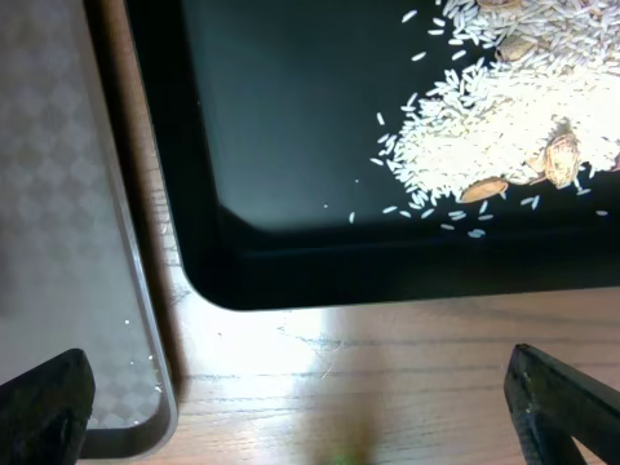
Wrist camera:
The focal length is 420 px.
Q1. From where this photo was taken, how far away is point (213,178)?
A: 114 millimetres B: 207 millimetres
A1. B

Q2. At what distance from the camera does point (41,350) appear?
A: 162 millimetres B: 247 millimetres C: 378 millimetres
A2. B

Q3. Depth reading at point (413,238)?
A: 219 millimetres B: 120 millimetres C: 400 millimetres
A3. A

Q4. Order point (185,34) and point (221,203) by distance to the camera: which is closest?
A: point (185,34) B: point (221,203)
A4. A

